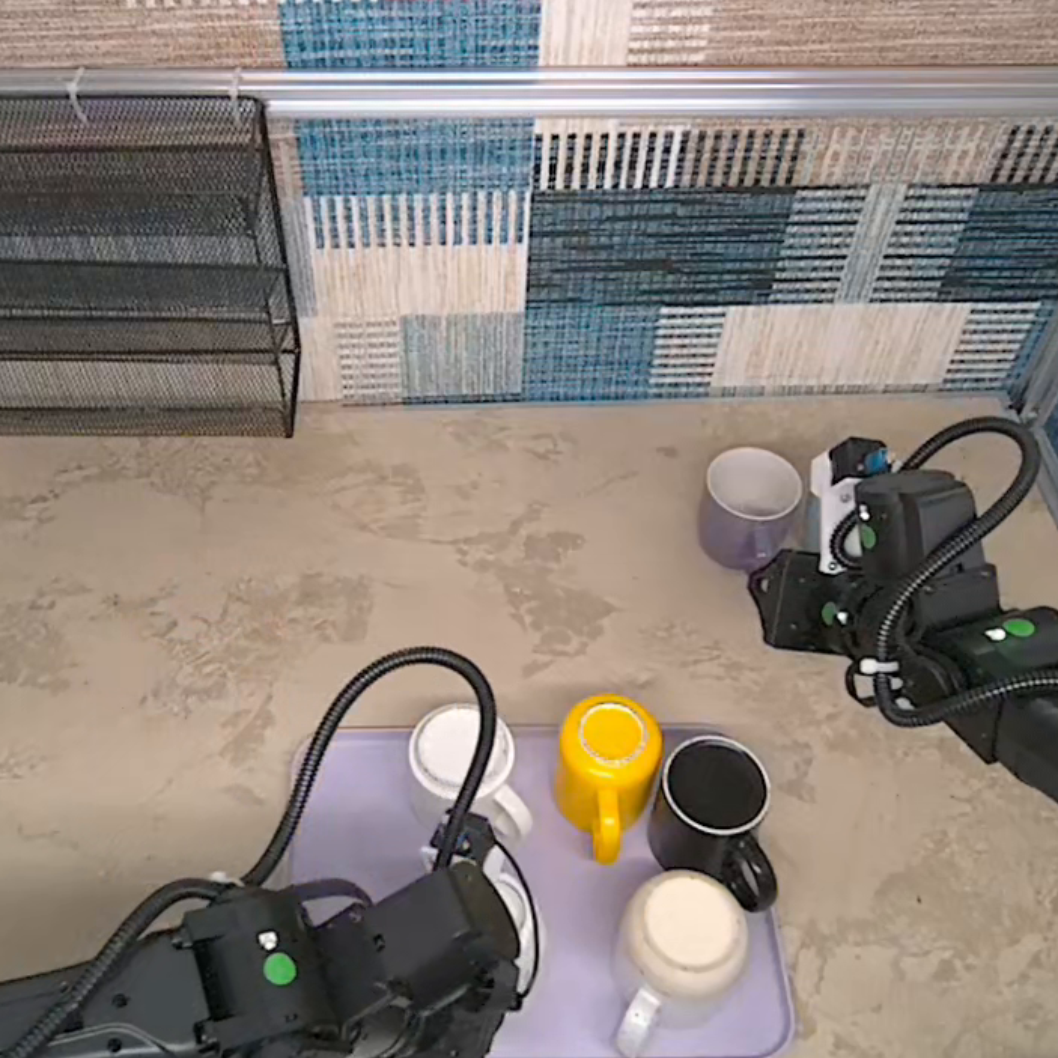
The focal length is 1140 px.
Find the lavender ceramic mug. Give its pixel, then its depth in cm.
(751, 497), 110.6 cm
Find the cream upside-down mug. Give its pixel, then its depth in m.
(685, 933), 0.788 m
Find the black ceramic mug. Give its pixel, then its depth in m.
(714, 790), 0.848 m
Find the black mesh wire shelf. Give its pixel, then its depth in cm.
(60, 265), 112.6 cm
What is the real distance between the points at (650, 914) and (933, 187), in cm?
73.0
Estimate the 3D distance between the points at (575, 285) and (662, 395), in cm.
18.7
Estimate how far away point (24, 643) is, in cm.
106.0
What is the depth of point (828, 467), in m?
0.790
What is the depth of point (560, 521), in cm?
114.1
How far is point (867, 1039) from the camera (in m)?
0.829
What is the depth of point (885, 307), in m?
1.190
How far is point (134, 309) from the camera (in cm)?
116.6
